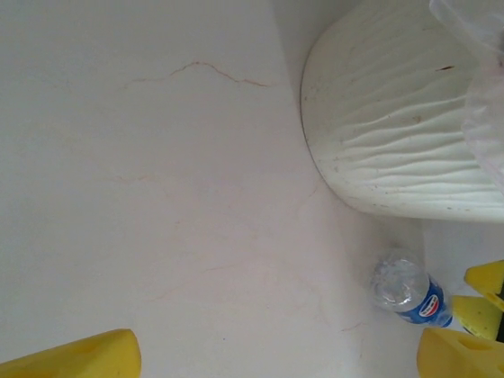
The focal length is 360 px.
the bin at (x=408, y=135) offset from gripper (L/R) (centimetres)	9.5 right
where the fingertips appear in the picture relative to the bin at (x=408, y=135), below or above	below
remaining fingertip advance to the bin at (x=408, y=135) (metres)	0.185
